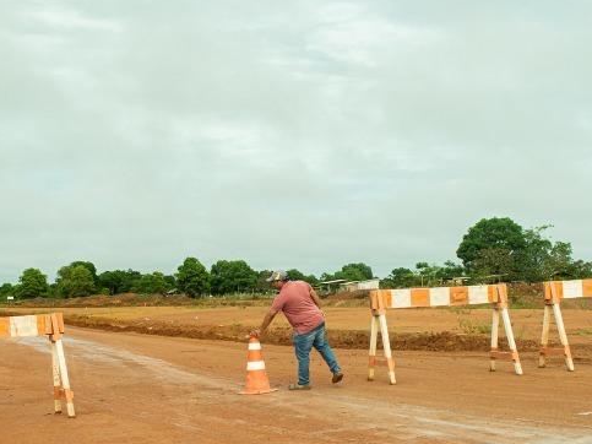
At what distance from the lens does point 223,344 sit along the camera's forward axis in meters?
22.4

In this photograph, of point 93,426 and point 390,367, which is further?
point 390,367

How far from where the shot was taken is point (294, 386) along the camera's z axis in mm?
11464

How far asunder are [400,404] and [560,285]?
4.96 metres

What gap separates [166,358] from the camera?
57.7ft

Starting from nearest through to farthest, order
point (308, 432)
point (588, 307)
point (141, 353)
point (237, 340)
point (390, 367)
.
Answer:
point (308, 432) → point (390, 367) → point (141, 353) → point (237, 340) → point (588, 307)

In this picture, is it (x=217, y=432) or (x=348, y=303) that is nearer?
(x=217, y=432)

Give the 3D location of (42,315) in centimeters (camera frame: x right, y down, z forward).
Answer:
(-345, 128, 1016)

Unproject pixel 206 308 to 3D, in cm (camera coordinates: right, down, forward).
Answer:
(-657, 635, 5518)

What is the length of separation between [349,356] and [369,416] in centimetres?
798

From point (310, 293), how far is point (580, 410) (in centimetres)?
457

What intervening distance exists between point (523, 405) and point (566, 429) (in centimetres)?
167

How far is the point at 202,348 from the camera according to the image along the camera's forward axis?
20.3 metres

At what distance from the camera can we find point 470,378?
1203 centimetres

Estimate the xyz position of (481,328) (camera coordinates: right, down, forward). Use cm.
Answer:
(506, 292, 2087)

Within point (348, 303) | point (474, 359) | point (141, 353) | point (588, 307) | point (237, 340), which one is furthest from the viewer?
point (348, 303)

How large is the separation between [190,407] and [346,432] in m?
2.85

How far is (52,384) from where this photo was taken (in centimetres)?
1369

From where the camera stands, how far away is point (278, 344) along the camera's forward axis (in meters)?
21.9

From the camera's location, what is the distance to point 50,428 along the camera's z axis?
8.70m

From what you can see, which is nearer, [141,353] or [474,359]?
[474,359]

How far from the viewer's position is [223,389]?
38.6ft

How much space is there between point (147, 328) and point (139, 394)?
2035 cm
